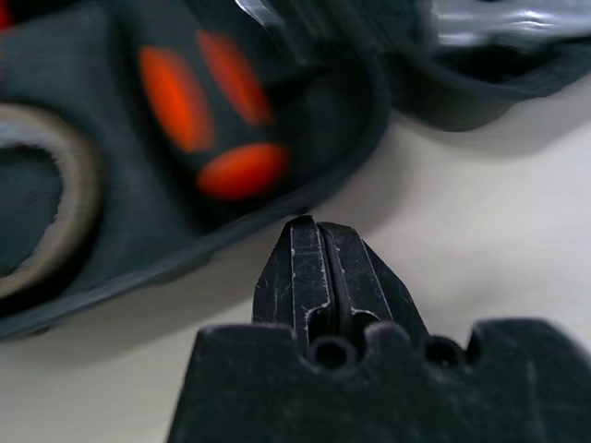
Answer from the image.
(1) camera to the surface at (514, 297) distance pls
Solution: 0.103 meters.
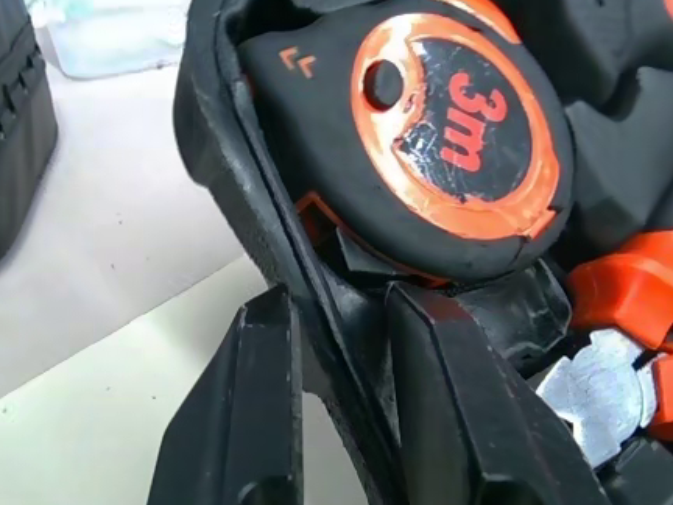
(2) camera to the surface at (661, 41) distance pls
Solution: 0.145 meters.
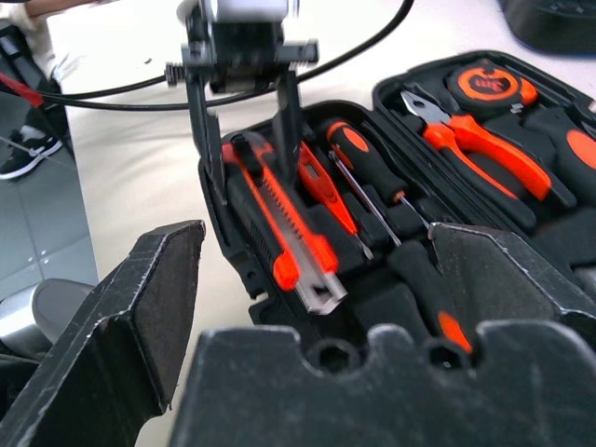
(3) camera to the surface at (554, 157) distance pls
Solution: 0.248 meters.
